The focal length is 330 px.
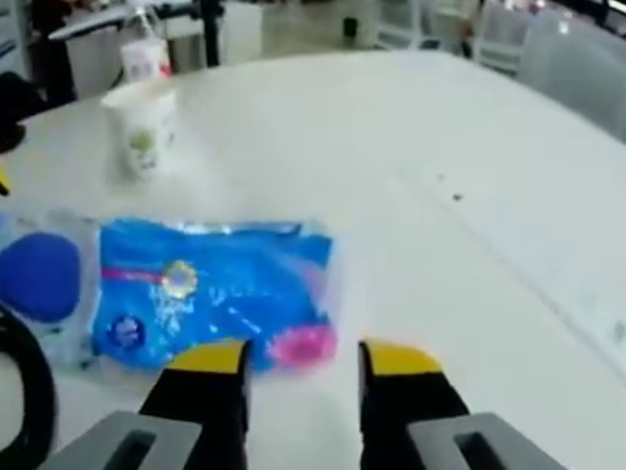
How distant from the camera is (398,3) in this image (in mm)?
1970

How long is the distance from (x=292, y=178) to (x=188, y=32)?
1751 millimetres

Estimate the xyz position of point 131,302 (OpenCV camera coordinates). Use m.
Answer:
(-0.092, 0.037, 0.151)

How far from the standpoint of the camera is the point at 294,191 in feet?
0.926

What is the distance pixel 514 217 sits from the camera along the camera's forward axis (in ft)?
0.879

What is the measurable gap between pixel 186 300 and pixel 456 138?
36.2 cm

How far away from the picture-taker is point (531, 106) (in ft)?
1.721

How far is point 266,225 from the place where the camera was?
0.247 meters

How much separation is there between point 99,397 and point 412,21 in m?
2.563

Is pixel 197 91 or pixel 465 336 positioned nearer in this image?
pixel 465 336

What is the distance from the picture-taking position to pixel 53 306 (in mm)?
163

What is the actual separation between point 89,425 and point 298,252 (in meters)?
0.157

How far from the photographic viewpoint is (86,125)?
376mm

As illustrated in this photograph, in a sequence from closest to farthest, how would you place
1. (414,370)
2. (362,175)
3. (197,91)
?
1. (414,370)
2. (362,175)
3. (197,91)

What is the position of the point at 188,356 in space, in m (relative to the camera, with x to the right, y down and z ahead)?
(-0.038, 0.039, 0.094)

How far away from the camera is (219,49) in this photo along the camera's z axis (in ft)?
2.144

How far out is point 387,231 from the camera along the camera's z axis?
0.819 feet

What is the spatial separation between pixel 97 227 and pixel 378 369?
0.233 m

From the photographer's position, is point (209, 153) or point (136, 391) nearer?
point (136, 391)

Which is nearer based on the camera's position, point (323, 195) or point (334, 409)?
point (334, 409)

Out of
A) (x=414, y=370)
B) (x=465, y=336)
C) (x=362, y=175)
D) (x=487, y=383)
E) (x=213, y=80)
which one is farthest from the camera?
(x=213, y=80)

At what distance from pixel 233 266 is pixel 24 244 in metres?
0.195

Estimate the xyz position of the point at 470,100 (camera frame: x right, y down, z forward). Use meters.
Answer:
(0.277, -0.225, 0.494)
